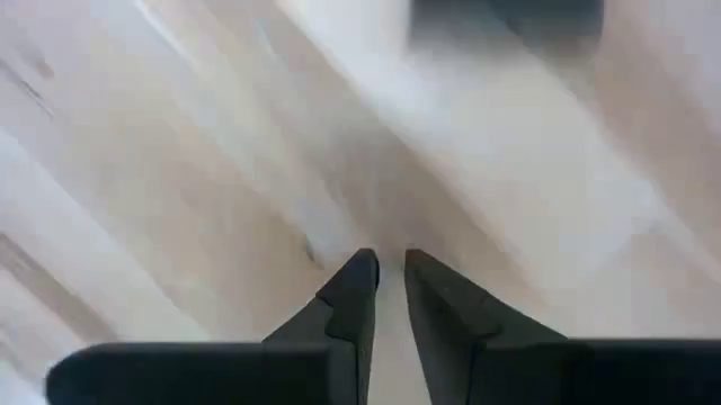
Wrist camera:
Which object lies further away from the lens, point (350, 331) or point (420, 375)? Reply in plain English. Point (420, 375) is further away.
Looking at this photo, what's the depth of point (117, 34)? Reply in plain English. About 0.107 metres.
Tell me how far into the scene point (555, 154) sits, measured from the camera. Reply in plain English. The camera is 0.106 metres from point (555, 154).
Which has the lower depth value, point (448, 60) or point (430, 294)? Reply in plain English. Point (430, 294), it seems.
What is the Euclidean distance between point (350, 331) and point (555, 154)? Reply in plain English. Roughly 0.082 metres in a straight line.
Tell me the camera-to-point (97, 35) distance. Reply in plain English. The depth is 0.107 metres.
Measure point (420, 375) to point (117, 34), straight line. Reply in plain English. They're about 0.138 metres apart.
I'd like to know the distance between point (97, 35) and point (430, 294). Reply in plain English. Straight line: 0.119 metres.
